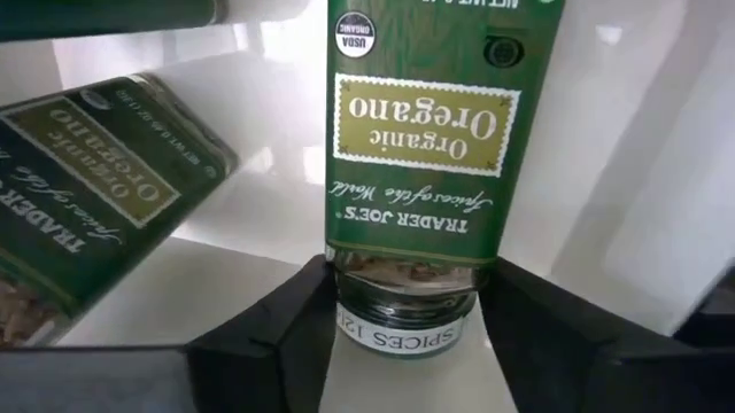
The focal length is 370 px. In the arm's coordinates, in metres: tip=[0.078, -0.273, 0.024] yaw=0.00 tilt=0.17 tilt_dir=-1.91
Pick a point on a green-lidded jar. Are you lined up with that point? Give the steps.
Green-lidded jar: pixel (116, 162)
Spot straight below the gripper: (404, 275)
Error right in the picture ≈ -0.076 m
Error up in the picture ≈ 0.035 m
Picture right, in the arm's axes = (cos(yaw), sin(yaw)) = (cos(0.00), sin(0.00)) = (1.000, 0.000)
Picture up, in the arm's axes = (-sin(yaw), cos(yaw)) = (0.000, 1.000)
Move = error right × picture right + error up × picture up = -0.076 × (1.000, 0.000) + 0.035 × (0.000, 1.000) = (-0.076, 0.035) m
Target = tip + move = (0.078, -0.273) + (-0.076, 0.035) = (0.002, -0.238) m
Distance to move = √((-0.076)² + 0.035²) = 0.084 m
Lined up (within 0.02 m)? 0.084 ≥ 0.02, so no
